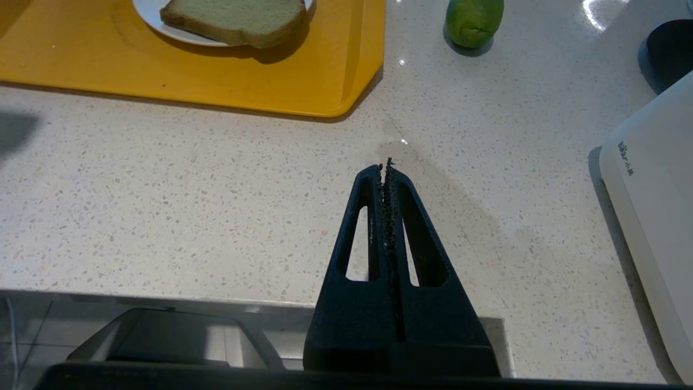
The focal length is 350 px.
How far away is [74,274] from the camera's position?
255mm

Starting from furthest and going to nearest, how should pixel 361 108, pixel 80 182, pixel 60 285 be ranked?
pixel 361 108 → pixel 80 182 → pixel 60 285

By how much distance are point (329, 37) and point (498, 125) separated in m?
0.211

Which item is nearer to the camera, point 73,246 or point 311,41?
point 73,246

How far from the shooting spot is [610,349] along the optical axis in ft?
0.869

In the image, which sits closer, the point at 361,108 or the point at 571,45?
the point at 361,108

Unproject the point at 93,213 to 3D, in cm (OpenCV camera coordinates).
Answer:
(-20.4, 1.5, 28.0)

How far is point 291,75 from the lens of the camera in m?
0.366

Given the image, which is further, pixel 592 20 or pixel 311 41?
pixel 592 20

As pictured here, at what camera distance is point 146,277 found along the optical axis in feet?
0.846

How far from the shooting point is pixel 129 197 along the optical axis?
28.9 cm

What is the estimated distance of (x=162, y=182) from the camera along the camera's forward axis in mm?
298

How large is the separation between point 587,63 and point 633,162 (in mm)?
203

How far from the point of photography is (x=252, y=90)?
352 millimetres

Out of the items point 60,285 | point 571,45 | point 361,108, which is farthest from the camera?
point 571,45

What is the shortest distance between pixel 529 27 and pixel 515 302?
356 mm

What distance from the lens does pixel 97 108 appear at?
333 millimetres

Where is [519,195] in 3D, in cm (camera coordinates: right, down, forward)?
(16.3, 0.0, 33.1)

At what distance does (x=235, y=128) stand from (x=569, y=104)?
0.361 metres

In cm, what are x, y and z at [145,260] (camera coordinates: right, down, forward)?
(-15.2, 5.0, 26.4)

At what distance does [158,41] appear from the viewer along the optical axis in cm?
37.5

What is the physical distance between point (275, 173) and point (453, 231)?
165 mm

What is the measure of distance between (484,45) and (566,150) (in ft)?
0.529
